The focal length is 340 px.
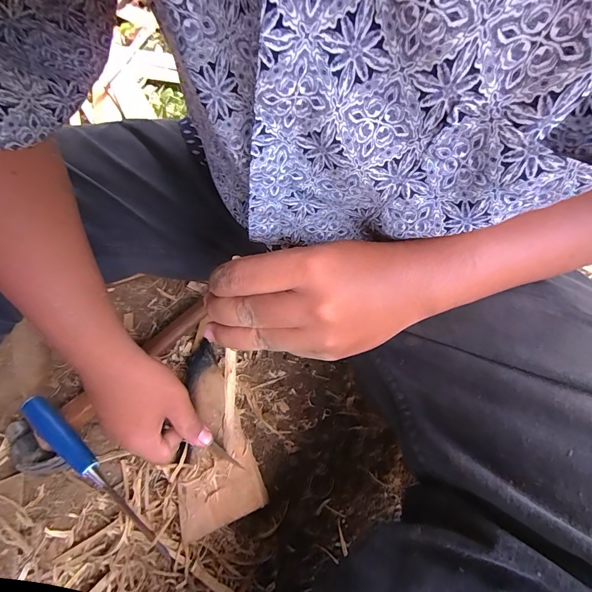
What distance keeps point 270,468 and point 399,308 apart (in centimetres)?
26.4

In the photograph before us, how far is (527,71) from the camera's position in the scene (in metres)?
0.144

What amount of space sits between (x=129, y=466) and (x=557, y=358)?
42.1 cm

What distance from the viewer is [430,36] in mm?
141

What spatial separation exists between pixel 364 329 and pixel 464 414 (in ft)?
0.309

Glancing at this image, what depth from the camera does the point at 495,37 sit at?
13.7 centimetres

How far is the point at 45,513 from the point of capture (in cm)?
35.7

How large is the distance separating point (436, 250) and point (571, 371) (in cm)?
10.8

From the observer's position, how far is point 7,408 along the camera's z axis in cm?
44.3

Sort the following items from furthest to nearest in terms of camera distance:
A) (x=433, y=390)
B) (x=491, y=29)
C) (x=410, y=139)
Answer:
(x=433, y=390) → (x=410, y=139) → (x=491, y=29)

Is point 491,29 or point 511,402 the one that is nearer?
point 491,29

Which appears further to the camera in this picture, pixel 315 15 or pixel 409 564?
pixel 409 564

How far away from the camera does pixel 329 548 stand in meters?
0.349

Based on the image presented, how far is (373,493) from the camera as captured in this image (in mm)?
367

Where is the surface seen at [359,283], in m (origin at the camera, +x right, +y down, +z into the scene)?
(0.038, -0.007, 0.204)

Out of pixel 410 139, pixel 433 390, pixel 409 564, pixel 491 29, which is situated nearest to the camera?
pixel 491 29

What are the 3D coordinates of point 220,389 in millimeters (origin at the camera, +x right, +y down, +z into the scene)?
(-93, 115, 418)

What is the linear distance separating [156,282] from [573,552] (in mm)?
534

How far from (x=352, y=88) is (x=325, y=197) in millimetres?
74

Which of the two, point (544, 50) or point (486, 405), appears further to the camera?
point (486, 405)

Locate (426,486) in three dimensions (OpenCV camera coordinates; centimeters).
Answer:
(9.3, 13.5, 24.1)

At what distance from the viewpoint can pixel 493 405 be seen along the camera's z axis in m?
0.218

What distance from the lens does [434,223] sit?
0.709 feet
